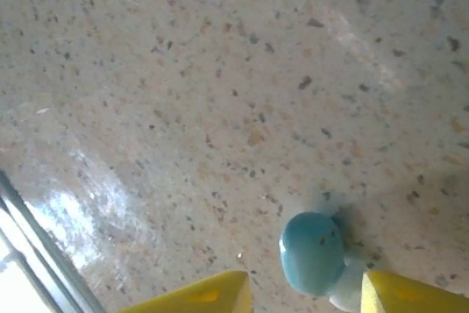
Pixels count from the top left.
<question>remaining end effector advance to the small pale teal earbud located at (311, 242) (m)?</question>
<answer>0.017</answer>
